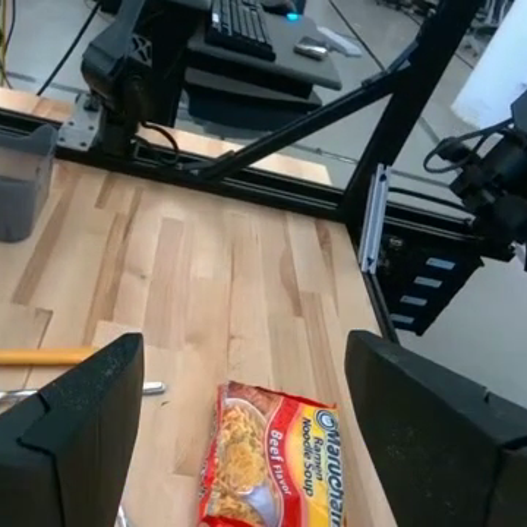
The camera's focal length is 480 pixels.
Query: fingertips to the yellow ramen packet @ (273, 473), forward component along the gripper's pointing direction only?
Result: About 178 mm.
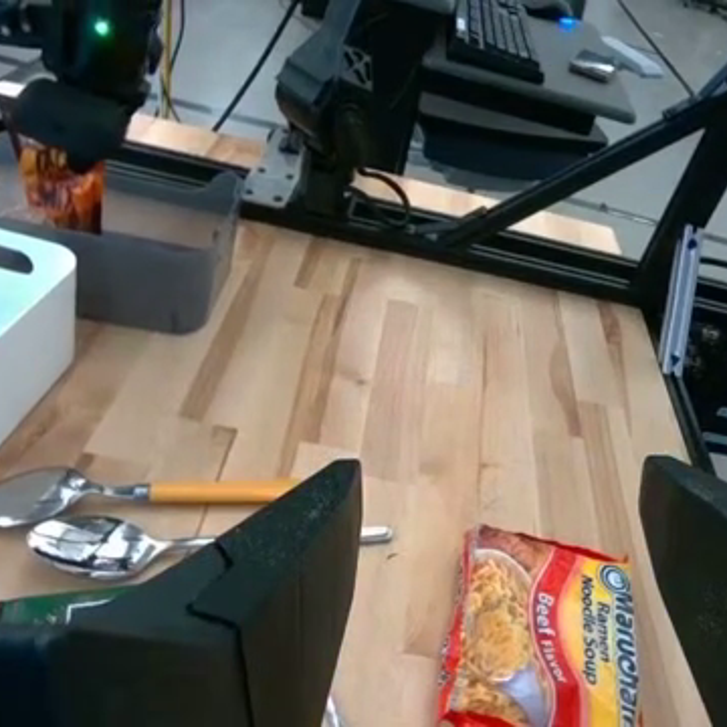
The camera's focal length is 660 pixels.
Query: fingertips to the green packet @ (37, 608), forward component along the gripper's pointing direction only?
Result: About 157 mm.
